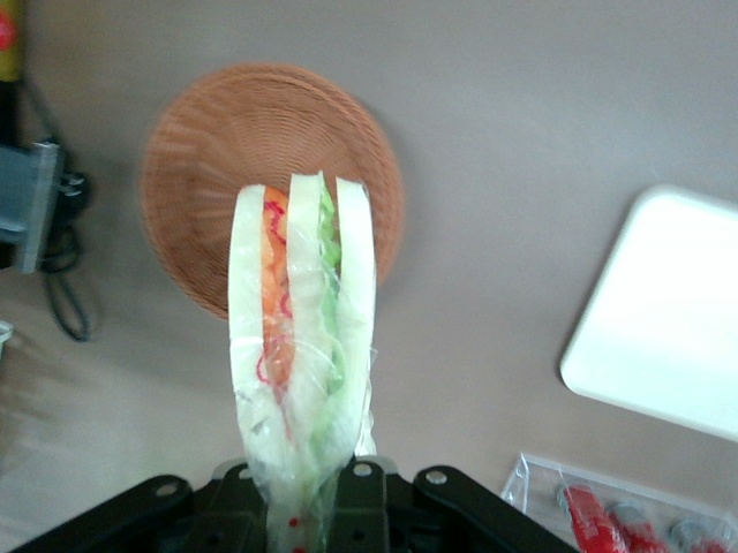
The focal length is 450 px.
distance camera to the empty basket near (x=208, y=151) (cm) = 52
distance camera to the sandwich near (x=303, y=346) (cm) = 13
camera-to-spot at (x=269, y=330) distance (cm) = 14
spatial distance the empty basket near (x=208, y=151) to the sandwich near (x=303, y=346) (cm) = 45
